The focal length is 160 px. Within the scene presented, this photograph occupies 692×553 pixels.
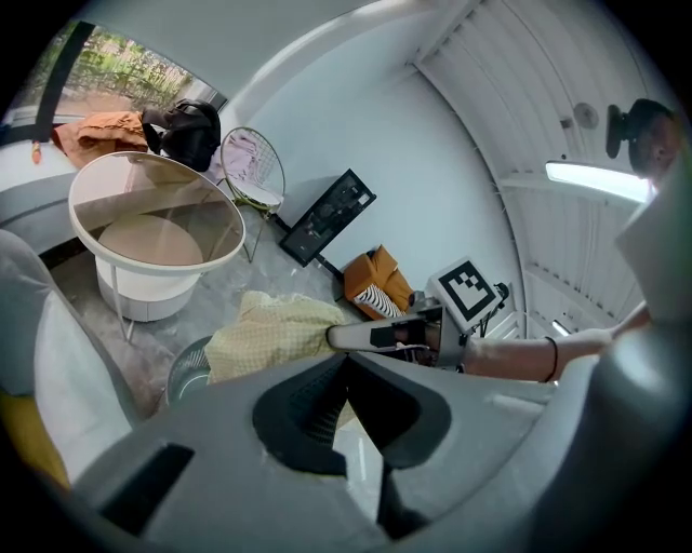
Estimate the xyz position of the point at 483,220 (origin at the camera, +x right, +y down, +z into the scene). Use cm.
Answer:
(215.8, -80.5, 206.7)

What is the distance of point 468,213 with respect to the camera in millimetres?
2010

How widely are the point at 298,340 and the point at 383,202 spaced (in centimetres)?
204.7

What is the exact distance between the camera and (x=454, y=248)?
2.233m

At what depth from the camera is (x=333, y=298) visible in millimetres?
1816

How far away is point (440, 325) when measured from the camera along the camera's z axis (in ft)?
0.472

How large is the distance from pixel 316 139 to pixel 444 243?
2.201 metres

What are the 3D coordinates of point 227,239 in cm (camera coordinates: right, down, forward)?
(-50.7, -13.9, 60.1)

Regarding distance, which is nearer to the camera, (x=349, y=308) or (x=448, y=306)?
(x=448, y=306)

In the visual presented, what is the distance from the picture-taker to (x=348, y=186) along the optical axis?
147.4 centimetres

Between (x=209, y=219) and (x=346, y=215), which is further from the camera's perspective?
(x=346, y=215)

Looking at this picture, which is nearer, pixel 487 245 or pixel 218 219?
pixel 218 219

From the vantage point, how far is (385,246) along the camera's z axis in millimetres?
2149

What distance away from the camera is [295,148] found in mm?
1591

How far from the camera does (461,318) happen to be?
136 mm

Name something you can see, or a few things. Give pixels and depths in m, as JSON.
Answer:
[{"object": "cloth", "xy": [270, 335], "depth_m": 0.163}]

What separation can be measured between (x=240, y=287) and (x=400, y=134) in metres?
2.279

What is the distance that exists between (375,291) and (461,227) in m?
1.648
